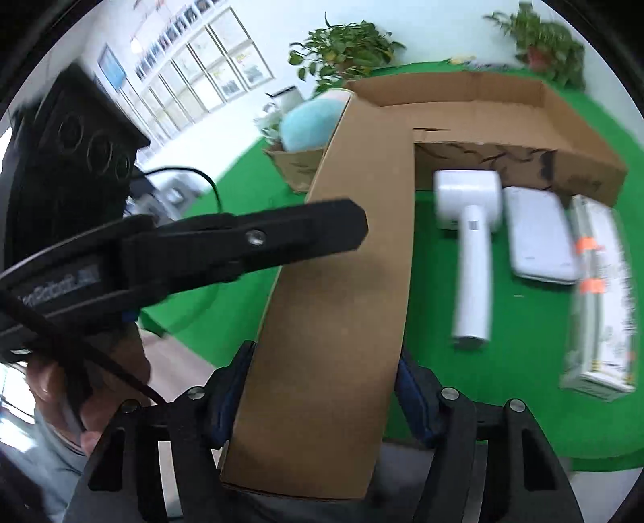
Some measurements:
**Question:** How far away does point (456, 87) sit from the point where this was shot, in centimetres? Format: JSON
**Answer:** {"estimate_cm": 33.4}

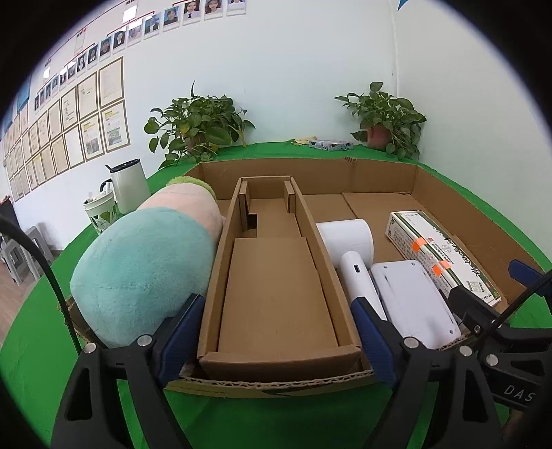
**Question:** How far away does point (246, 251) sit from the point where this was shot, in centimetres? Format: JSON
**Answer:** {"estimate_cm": 15.8}

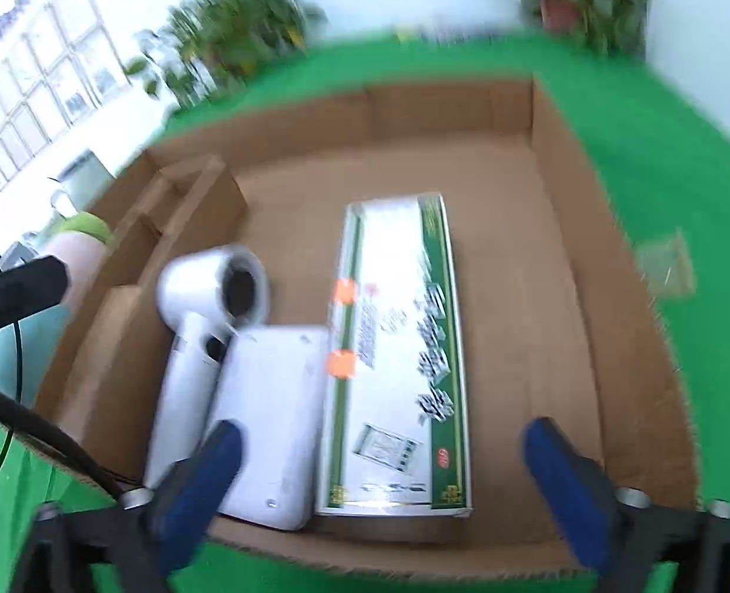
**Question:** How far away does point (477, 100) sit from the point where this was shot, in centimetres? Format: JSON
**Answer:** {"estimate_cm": 27.5}

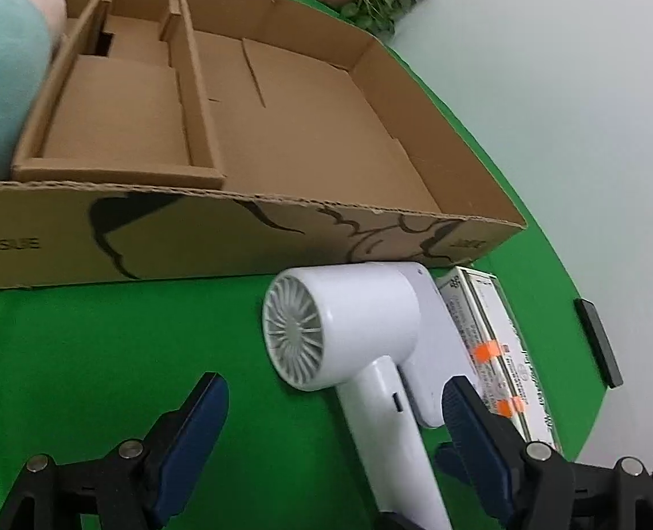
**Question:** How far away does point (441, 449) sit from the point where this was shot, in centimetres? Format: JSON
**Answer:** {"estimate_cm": 18.0}

